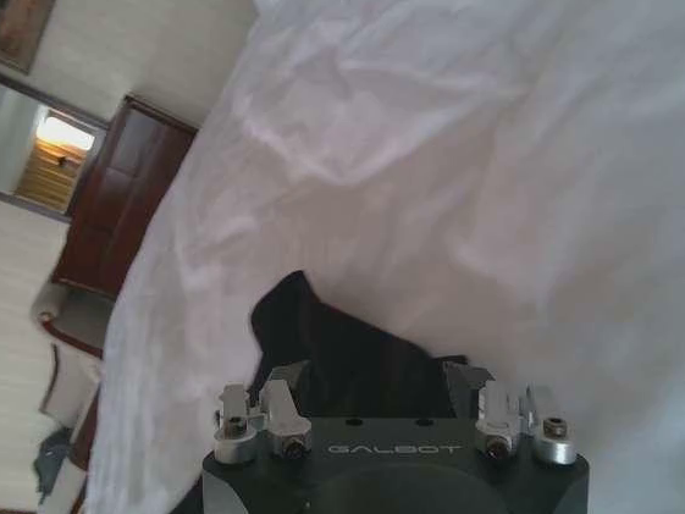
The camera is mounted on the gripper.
The point at (288, 200) is how far from the camera (mm)? Number only. 497
Which lies at a shorter distance from the camera: the point at (299, 101) or the point at (71, 95)? point at (299, 101)
Tell me the distance between the camera and the point at (271, 237). Give it in mm. Number only. 495
